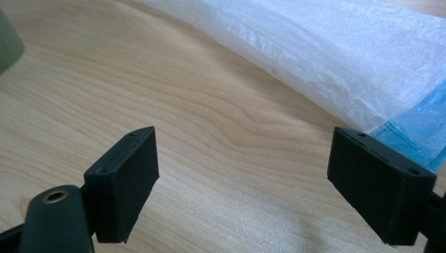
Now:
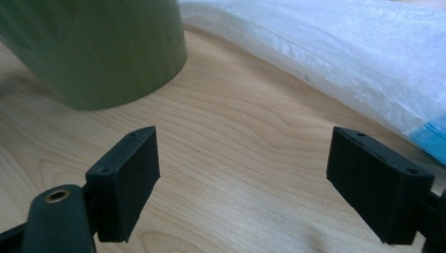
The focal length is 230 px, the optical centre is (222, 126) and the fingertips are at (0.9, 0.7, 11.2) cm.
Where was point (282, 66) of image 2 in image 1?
[249, 57]
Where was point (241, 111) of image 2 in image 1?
[204, 105]
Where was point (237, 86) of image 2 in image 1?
[202, 78]
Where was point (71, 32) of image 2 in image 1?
out of view
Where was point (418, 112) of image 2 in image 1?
[379, 110]
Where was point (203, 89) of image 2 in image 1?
[166, 80]
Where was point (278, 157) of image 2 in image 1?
[239, 156]
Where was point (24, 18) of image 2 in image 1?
out of view
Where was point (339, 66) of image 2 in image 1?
[305, 60]
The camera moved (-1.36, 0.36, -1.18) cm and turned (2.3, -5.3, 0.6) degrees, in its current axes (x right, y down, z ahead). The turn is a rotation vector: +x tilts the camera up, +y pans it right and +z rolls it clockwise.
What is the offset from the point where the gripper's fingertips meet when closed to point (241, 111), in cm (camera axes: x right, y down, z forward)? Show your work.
Same point in image 1: (204, 105)
Lens distortion: small
Without the rotation = (204, 105) rotated by (-2.3, 5.3, -0.6) degrees = (225, 114)
Parallax in x = 225 - 241 = -16 px
Pixels from centre = 225 - 222 = 3 px
Depth = (focal length · move right - pixels from centre · move ahead) / parallax = (230 · (-1.36) - 3 · (-1.18)) / (-16) = (-312.8 - (-3.54)) / (-16) = -309.26 / (-16) = 19.3 cm
Right of the camera = (x - centre x) · depth / focal length = (241 - 222) · 19.3 / 230 = 1.6 cm
Down from the camera = (y - centre y) · depth / focal length = (111 - 126) · 19.3 / 230 = -1.3 cm
Offset = (right, down, depth) - fingertips = (1.6, -1.3, 19.3) - (0.9, 0.7, 11.2) = (0.7, -2.0, 8.1) cm
Would the fingertips close on that exact spot? no
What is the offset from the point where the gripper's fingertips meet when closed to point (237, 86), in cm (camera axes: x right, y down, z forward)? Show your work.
Same point in image 1: (202, 78)
Lens distortion: small
Without the rotation = (202, 78) rotated by (-2.3, 5.3, -0.6) degrees = (223, 88)
Parallax in x = 223 - 237 = -14 px
Pixels from centre = 223 - 222 = 1 px
Depth = (focal length · move right - pixels from centre · move ahead) / parallax = (230 · (-1.36) - 1 · (-1.18)) / (-14) = (-312.8 - (-1.18)) / (-14) = -311.62 / (-14) = 22.3 cm
Right of the camera = (x - centre x) · depth / focal length = (237 - 222) · 22.3 / 230 = 1.5 cm
Down from the camera = (y - centre y) · depth / focal length = (86 - 126) · 22.3 / 230 = -3.9 cm
Offset = (right, down, depth) - fingertips = (1.5, -3.9, 22.3) - (0.9, 0.7, 11.2) = (0.6, -4.6, 11.1) cm
Would the fingertips close on that exact spot? no
